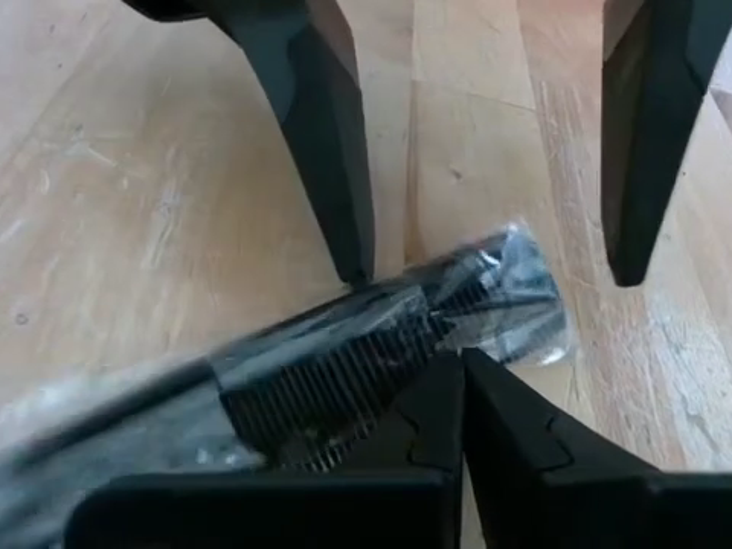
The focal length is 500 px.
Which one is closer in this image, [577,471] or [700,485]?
[700,485]

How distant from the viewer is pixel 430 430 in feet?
0.221

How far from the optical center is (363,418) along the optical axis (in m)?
0.117

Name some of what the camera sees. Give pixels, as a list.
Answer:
- dark comb-like toiletry (374, 359)

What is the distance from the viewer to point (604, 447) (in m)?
0.061

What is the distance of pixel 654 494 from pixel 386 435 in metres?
0.038

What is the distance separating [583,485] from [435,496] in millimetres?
19

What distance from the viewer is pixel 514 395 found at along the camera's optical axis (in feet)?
0.257

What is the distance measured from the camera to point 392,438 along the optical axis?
0.066 meters

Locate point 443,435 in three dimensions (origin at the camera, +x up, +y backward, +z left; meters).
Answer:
(-0.022, -0.067, -0.011)

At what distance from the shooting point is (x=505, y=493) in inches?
2.73

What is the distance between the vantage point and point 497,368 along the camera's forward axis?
0.092 metres

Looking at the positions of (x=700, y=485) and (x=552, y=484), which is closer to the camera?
(x=700, y=485)

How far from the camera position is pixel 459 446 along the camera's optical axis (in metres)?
0.065

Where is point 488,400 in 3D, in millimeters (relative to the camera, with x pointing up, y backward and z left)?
(-20, -78, -20)
